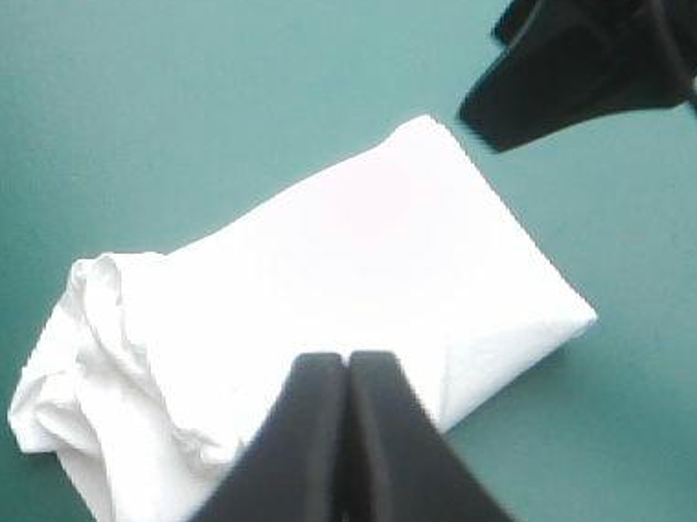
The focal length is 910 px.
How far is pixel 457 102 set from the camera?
512 millimetres

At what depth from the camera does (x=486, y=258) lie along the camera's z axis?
18.59 inches

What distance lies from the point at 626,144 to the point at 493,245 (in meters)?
0.100

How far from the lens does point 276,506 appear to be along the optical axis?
0.269 ft

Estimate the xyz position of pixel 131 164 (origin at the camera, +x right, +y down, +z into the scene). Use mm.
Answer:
(-118, -53, 492)

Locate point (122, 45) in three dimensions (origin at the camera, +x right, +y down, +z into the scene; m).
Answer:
(-0.132, -0.126, 0.522)

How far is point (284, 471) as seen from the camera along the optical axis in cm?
8.8

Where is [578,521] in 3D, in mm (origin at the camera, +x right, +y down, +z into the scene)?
(103, 116, 425)

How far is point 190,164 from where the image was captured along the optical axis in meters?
0.493

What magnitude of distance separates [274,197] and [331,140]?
0.048 meters

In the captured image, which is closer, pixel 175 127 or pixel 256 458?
pixel 256 458

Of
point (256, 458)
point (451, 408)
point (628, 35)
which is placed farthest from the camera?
point (451, 408)

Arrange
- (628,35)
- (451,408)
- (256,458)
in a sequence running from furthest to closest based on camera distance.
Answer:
1. (451,408)
2. (628,35)
3. (256,458)

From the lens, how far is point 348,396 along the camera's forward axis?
0.338 feet

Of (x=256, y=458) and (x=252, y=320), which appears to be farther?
(x=252, y=320)

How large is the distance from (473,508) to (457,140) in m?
0.430

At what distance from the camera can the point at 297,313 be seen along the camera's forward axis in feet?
1.507

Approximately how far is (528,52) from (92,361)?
267mm

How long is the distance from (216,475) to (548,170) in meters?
0.236

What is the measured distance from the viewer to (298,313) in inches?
18.08

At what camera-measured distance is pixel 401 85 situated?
1.688 ft

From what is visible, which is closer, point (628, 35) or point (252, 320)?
point (628, 35)
